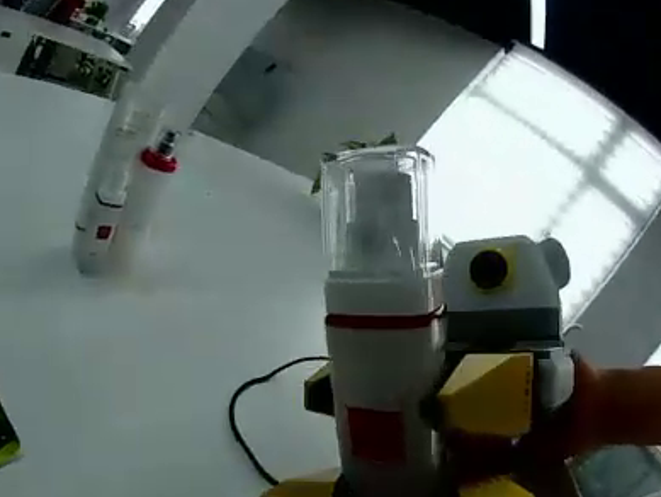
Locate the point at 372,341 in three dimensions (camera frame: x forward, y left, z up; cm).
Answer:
(8.2, -1.0, -2.2)

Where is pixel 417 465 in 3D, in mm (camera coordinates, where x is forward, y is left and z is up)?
(80, -22, -57)

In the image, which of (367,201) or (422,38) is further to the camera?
(422,38)

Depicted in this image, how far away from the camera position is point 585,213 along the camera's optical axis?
2.106 m

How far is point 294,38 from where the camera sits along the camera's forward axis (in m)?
3.120

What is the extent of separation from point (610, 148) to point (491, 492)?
9.653 feet

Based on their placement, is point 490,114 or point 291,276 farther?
point 490,114

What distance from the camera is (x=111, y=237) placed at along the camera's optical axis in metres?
0.316

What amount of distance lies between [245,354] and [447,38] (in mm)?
3091

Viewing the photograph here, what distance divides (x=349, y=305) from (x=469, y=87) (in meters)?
2.924

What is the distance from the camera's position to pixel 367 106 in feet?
9.142

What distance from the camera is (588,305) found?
2.026 m

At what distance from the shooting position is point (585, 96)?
2.129 meters

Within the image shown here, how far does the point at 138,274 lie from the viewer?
1.215 feet

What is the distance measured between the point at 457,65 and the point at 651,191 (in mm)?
1815

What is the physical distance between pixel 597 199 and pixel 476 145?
3.268 feet

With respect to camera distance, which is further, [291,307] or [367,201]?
[291,307]

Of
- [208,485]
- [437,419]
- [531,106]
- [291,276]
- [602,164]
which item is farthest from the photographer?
[531,106]

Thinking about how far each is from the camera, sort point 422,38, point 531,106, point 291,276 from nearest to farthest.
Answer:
point 291,276 → point 531,106 → point 422,38

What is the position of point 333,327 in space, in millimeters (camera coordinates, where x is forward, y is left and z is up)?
(87, -1, -19)

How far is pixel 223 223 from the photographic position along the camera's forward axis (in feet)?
2.150

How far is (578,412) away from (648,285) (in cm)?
267.7

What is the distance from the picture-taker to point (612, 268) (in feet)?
6.519
